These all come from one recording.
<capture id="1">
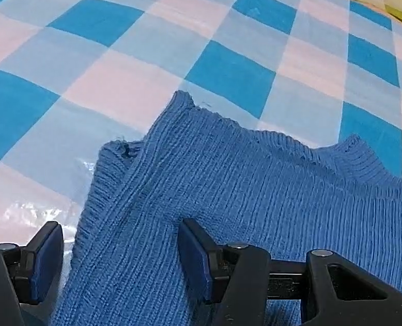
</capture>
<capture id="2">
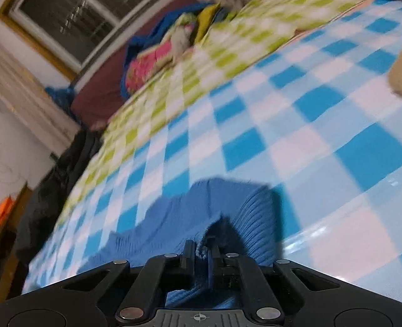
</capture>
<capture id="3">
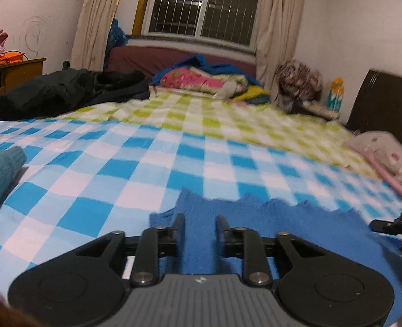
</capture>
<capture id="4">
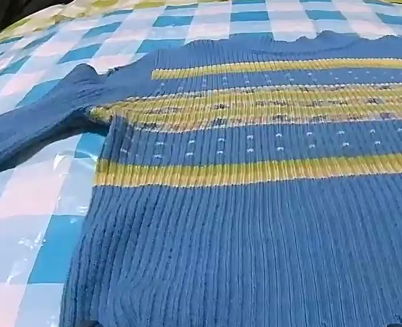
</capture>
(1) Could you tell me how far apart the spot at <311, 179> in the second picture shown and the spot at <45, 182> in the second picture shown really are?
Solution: Approx. 94.4 centimeters
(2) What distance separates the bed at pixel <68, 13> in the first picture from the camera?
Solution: Approx. 26.5 centimeters
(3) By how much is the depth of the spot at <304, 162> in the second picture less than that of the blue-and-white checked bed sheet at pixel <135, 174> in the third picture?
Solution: 8.5 centimeters
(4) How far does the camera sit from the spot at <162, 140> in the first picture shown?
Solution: Approx. 18.4 centimeters
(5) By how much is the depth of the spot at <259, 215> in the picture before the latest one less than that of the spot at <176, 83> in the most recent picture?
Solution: 13.7 centimeters
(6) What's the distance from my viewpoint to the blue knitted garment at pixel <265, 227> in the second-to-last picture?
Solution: Approx. 22.1 centimeters
